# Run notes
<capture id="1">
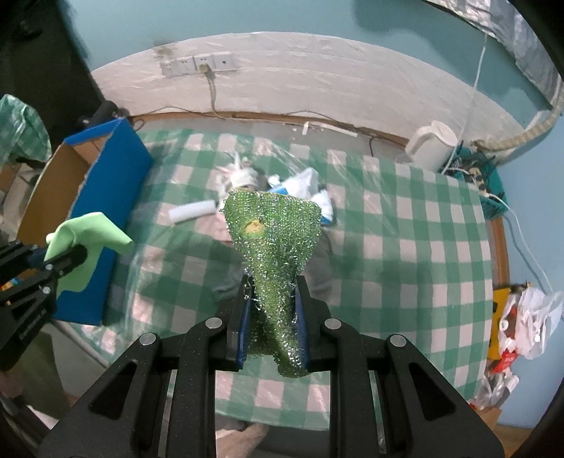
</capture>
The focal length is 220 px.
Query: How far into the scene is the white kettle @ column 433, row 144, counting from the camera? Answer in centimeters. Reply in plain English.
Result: Somewhere near 55.1 centimeters.
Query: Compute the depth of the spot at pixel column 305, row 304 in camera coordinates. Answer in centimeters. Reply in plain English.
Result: 8.9 centimeters from the camera.
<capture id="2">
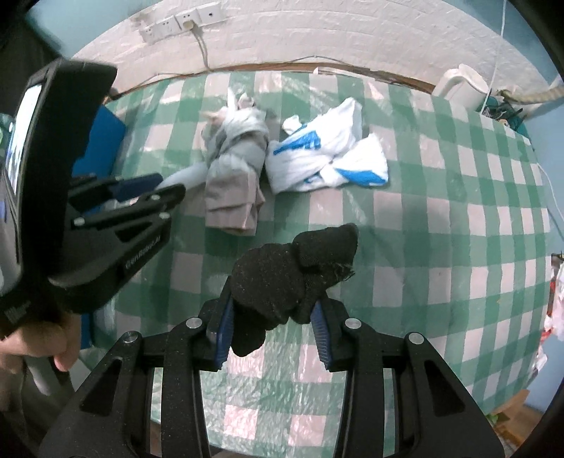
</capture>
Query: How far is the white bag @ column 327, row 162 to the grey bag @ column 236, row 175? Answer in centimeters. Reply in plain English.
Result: Close to 6.9 centimeters.
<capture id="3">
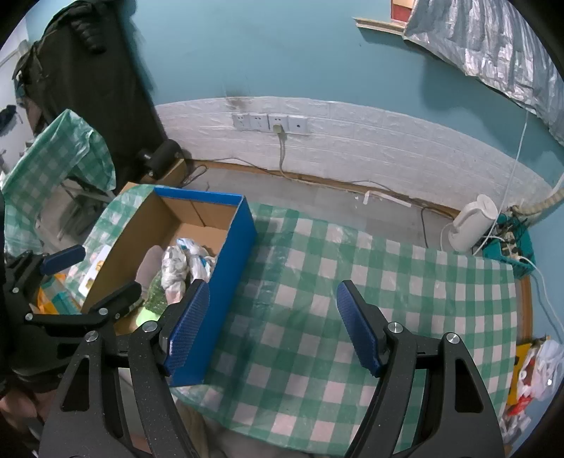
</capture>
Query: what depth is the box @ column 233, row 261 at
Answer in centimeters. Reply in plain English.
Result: The box @ column 233, row 261 sits about 33.9 centimeters away.
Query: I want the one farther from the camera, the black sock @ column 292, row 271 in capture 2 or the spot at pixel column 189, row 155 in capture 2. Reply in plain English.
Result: That would be the spot at pixel column 189, row 155 in capture 2.
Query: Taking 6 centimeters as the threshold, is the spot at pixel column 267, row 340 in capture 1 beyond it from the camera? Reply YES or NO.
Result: YES.
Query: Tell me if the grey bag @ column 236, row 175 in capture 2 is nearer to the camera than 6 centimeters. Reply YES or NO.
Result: NO.
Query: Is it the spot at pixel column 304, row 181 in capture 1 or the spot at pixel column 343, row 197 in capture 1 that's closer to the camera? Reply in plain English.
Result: That would be the spot at pixel column 304, row 181 in capture 1.
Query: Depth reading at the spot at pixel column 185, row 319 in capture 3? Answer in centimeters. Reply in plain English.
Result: Approximately 8.2 centimeters.
